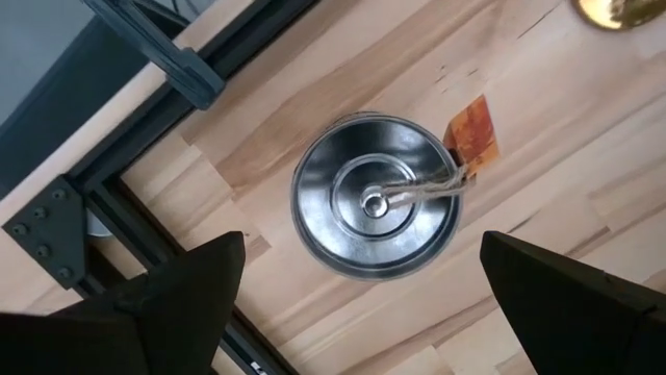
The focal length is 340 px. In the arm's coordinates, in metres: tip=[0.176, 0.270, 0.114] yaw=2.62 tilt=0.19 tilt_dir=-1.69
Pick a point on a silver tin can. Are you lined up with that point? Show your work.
Silver tin can: at (376, 243)
Spot straight below the gripper: (366, 218)
Gap right in the picture ~ 0.005 m
Gap up in the picture ~ -0.013 m
Picture right, in the arm's axes = (cos(yaw), sin(yaw)) = (cos(2.62), sin(2.62)) = (-0.867, 0.498)
Picture up, in the arm's axes = (-sin(yaw), cos(yaw)) = (-0.498, -0.867)
Move = gap right * picture right + gap up * picture up = 0.005 * (-0.867, 0.498) + (-0.013) * (-0.498, -0.867) = (0.002, 0.014) m
Target = tip + move = (0.176, 0.270) + (0.002, 0.014) = (0.178, 0.284) m
Distance to move = sqrt(0.002**2 + 0.014**2) = 0.014 m
Lined up (within 0.02 m)? 0.014 < 0.02, so yes
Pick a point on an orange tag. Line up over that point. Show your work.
Orange tag: at (470, 142)
Spot straight below the gripper: (366, 218)
Gap right in the picture ~ 0.048 m
Gap up in the picture ~ 0.033 m
Picture right, in the arm's axes = (cos(yaw), sin(yaw)) = (cos(2.62), sin(2.62)) = (-0.867, 0.498)
Picture up, in the arm's axes = (-sin(yaw), cos(yaw)) = (-0.498, -0.867)
Move = gap right * picture right + gap up * picture up = 0.048 * (-0.867, 0.498) + 0.033 * (-0.498, -0.867) = (-0.058, -0.005) m
Target = tip + move = (0.176, 0.270) + (-0.058, -0.005) = (0.118, 0.265) m
Distance to move = sqrt((-0.058)**2 + (-0.005)**2) = 0.058 m
Lined up before the move (within 0.02 m)? 0.058 >= 0.02, so no
